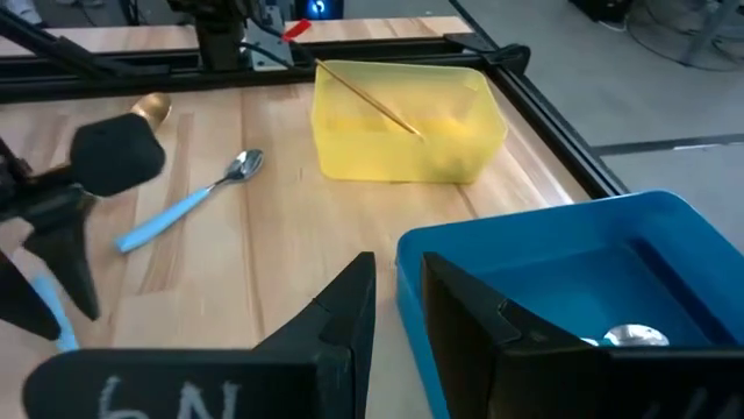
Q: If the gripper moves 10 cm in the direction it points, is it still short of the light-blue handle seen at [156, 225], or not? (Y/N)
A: Y
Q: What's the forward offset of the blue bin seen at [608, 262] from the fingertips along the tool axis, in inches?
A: around 8.2 in
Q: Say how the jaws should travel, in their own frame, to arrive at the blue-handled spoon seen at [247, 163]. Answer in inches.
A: 5.3 in to the left, then 1.5 in down, then 10.9 in forward
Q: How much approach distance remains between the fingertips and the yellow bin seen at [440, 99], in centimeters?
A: around 38.0 cm
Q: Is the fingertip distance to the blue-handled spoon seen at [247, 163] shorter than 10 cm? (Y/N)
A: N
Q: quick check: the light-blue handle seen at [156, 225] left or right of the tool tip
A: left
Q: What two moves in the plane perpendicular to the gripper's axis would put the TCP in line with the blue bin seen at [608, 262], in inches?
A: 8.1 in to the right, then 4.5 in down
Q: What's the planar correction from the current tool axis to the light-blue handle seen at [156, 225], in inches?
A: 7.8 in to the left, then 3.0 in down
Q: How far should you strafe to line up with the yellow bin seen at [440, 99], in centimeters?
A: 7.3 cm to the right
